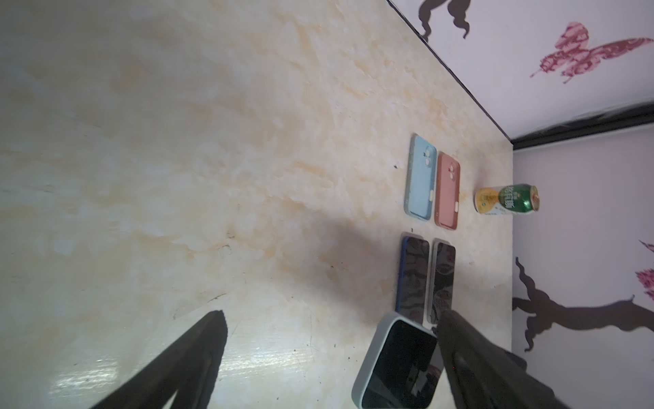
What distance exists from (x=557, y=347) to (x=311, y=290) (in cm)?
79.2

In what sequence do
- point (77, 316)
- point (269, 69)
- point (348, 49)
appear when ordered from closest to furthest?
point (77, 316) → point (269, 69) → point (348, 49)

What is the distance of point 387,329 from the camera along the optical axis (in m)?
0.19

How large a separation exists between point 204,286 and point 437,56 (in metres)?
0.67

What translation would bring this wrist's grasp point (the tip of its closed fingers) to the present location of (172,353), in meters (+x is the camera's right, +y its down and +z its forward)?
(-0.047, -0.006, -0.027)

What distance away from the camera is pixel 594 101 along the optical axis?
2.149 ft

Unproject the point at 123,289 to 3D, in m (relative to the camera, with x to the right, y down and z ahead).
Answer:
(-0.177, 0.076, 0.196)

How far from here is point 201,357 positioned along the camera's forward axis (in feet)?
0.26

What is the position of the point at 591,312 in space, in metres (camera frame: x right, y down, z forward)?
(0.696, 0.291, 0.607)

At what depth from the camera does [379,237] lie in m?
0.38

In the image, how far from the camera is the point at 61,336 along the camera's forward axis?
0.573 ft

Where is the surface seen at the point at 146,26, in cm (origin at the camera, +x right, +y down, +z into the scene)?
(-17.6, -15.2, 22.0)

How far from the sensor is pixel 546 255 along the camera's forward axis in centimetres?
70.5

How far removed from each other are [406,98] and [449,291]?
14.85 inches

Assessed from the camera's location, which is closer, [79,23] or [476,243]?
[79,23]

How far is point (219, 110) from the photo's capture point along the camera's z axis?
0.25 m

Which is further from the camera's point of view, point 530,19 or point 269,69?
point 530,19

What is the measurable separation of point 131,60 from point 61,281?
0.604 ft

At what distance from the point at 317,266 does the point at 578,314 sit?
0.79 m

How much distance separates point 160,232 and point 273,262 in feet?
0.38

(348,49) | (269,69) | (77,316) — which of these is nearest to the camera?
(77,316)

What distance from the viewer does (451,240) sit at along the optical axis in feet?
1.66

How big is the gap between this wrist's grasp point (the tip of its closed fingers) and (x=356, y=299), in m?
0.26

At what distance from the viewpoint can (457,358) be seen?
84mm

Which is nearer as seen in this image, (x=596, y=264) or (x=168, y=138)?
(x=168, y=138)

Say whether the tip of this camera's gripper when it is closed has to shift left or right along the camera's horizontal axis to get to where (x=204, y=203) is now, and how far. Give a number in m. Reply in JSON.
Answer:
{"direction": "left", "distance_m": 0.130}

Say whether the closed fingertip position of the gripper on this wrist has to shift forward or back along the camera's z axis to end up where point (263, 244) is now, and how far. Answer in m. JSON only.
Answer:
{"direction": "forward", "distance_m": 0.173}
